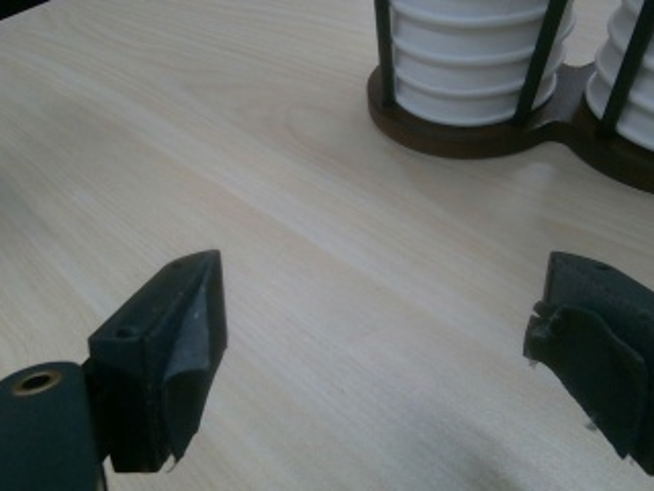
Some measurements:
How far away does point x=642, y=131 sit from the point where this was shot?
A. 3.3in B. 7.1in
B
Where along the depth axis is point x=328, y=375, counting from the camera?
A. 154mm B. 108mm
A
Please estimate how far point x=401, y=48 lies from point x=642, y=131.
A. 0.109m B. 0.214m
A
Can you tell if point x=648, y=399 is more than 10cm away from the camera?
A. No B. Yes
A
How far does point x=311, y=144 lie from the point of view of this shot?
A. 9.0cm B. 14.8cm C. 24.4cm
C
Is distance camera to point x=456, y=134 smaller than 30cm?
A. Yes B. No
A
